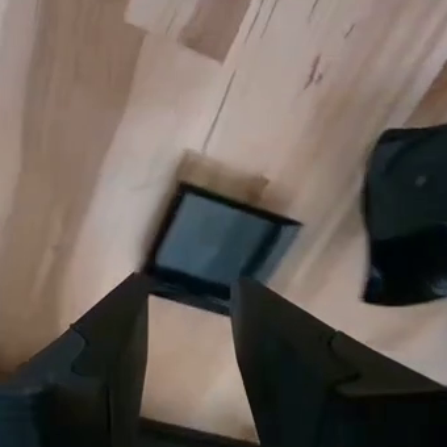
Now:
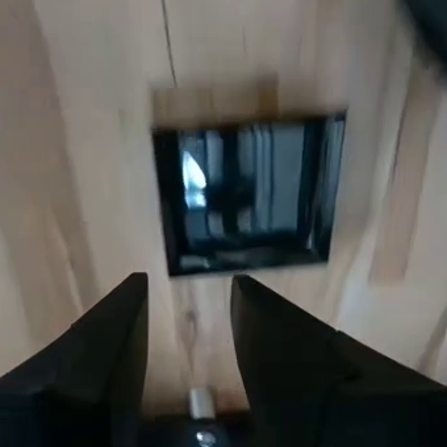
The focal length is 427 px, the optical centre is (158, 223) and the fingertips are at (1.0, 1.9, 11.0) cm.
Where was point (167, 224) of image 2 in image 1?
[146, 246]
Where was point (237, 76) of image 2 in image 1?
[241, 172]
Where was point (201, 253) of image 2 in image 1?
[159, 276]
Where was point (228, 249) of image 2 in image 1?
[176, 281]
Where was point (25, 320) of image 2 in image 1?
out of view
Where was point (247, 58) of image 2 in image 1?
[253, 163]
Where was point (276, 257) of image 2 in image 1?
[208, 301]
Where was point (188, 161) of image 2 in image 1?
[185, 211]
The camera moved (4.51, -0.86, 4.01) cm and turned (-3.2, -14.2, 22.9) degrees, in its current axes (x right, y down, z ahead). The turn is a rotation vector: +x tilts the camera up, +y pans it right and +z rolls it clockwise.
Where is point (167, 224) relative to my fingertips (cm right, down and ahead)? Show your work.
Match in image 1: (146, 246)
Lens distortion: small
With the camera's turn undone = (146, 246) rotated by (3.2, 14.2, -22.9) degrees = (256, 205)
Parallax in x = 256 - 167 = 89 px
Pixels from centre = 256 - 158 = 98 px
Depth = (focal length · move right - pixels from centre · move ahead) / parallax = (427 · 4.51 - 98 · 4.01) / 89 = (1925.77 - 392.98) / 89 = 1532.79 / 89 = 17.2 cm
Right of the camera = (x - centre x) · depth / focal length = (167 - 158) · 17.2 / 427 = 0.4 cm
Down from the camera = (y - centre y) · depth / focal length = (224 - 223) · 17.2 / 427 = 0.0 cm
From the fingertips = (right, down, depth) - fingertips = (0.4, 0.0, 17.2) - (1.0, 1.9, 11.0) = (-0.6, -1.9, 6.2) cm
Between the fingers? no
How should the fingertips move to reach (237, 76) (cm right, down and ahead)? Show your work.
Match in image 1: (241, 172)
Lens distortion: small
With the camera's turn undone = (241, 172) rotated by (3.2, 14.2, -22.9) degrees = (323, 90)
Parallax in x = 323 - 237 = 86 px
Pixels from centre = 323 - 158 = 165 px
Depth = (focal length · move right - pixels from centre · move ahead) / parallax = (427 · 4.51 - 165 · 4.01) / 86 = (1925.77 - 661.65) / 86 = 1264.12 / 86 = 14.7 cm
Right of the camera = (x - centre x) · depth / focal length = (237 - 158) · 14.7 / 427 = 2.7 cm
Down from the camera = (y - centre y) · depth / focal length = (76 - 223) · 14.7 / 427 = -5.1 cm
From the fingertips = (right, down, depth) - fingertips = (2.7, -5.1, 14.7) - (1.0, 1.9, 11.0) = (1.7, -7.0, 3.7) cm
Between the fingers? no
